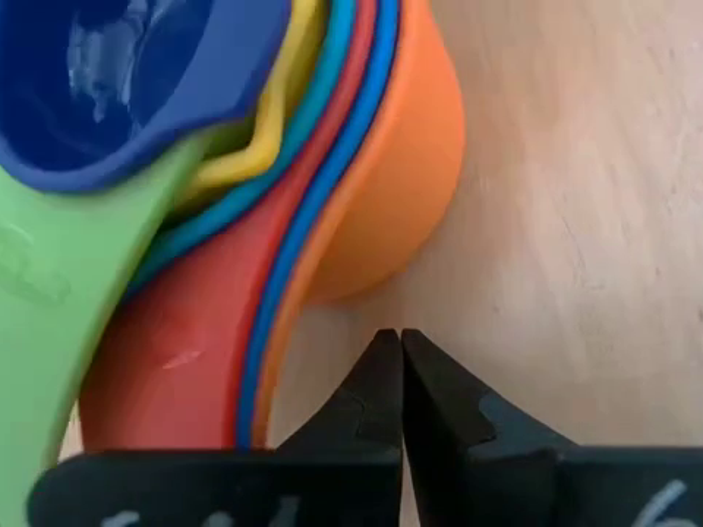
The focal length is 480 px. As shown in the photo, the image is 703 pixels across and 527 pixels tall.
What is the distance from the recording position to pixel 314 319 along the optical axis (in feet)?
0.43

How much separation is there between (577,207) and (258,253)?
0.07m

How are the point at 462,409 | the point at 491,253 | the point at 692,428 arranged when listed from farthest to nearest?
1. the point at 491,253
2. the point at 692,428
3. the point at 462,409

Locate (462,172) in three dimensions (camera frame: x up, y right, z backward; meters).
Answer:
(0.023, 0.028, -0.119)

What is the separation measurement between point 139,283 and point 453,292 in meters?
0.07

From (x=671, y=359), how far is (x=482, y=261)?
0.04m

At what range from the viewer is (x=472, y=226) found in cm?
11.5

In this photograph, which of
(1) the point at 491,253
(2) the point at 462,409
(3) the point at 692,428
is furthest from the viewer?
(1) the point at 491,253

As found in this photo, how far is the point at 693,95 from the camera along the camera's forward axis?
0.10 meters

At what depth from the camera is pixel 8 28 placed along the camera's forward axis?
75 millimetres

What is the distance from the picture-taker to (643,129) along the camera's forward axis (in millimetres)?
102

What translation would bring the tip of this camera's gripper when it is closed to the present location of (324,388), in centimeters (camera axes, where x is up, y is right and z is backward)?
(-1.4, -1.9, -1.7)

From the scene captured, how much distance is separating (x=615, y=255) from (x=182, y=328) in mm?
87

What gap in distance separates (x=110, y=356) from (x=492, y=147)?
9.4cm

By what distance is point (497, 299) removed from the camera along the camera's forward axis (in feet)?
0.36

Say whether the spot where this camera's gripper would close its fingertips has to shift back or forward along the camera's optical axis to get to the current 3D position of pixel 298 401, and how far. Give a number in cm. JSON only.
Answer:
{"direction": "forward", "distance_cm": 2.0}

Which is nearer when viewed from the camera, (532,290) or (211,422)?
(211,422)

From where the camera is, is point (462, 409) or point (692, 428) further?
point (692, 428)

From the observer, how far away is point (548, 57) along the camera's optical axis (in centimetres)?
11.4

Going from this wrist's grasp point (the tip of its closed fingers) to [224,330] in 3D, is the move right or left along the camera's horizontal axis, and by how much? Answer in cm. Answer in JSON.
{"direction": "left", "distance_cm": 3.0}

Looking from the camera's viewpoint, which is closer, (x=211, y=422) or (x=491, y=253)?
(x=211, y=422)

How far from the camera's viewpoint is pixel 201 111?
0.200 ft

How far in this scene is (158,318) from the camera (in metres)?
0.07

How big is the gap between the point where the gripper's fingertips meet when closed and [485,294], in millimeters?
23

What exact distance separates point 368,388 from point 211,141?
0.142ft

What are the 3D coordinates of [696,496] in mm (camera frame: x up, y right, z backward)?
(-18, 27, -36)

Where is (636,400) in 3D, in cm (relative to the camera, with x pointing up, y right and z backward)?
(-2.7, 5.7, -9.4)
